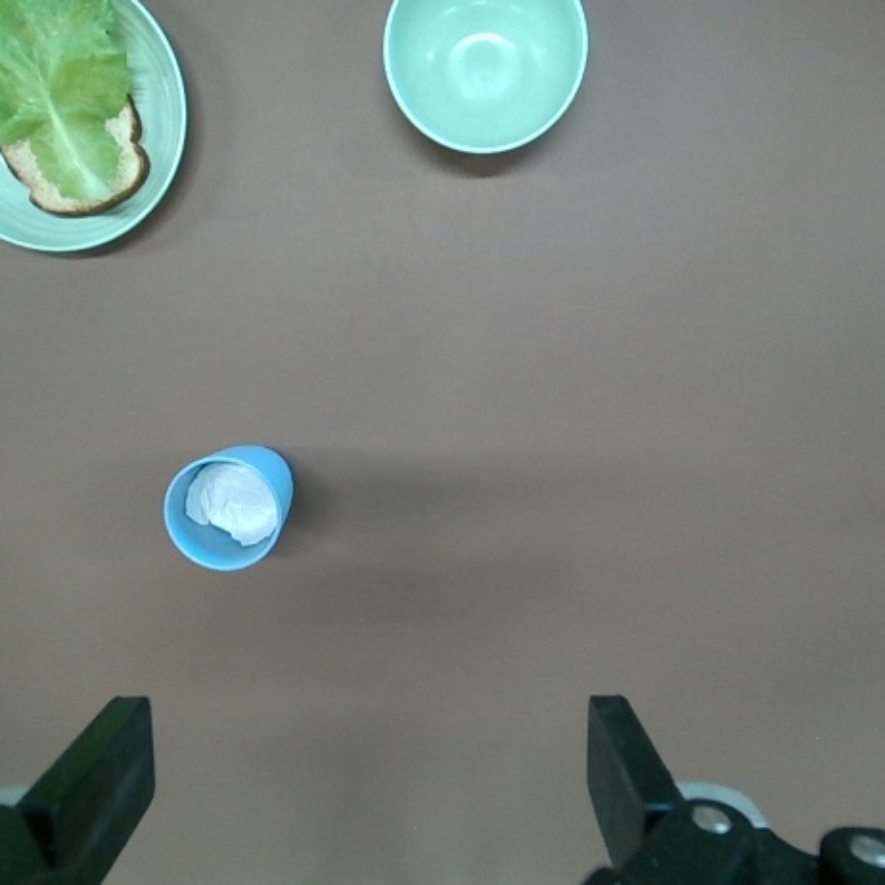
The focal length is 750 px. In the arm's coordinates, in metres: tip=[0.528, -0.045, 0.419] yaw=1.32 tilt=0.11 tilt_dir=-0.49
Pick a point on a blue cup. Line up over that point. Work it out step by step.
Blue cup: at (207, 544)
Spot straight below the gripper: (420, 406)
Gap right in the picture ≈ -0.151 m
Gap up in the picture ≈ -0.083 m
Picture right, in the arm's axes = (cos(yaw), sin(yaw)) = (cos(1.32), sin(1.32)) = (0.248, 0.969)
Picture up, in the arm's axes = (-sin(yaw), cos(yaw)) = (-0.969, 0.248)
Move = gap right × picture right + gap up × picture up = -0.151 × (0.248, 0.969) + (-0.083) × (-0.969, 0.248) = (0.043, -0.167) m
Goal = tip + move = (0.528, -0.045) + (0.043, -0.167) = (0.571, -0.212) m
Length of the move = √(0.043² + (-0.167)²) = 0.172 m
Lined up before moving (within 0.02 m)? 0.172 ≥ 0.02, so no
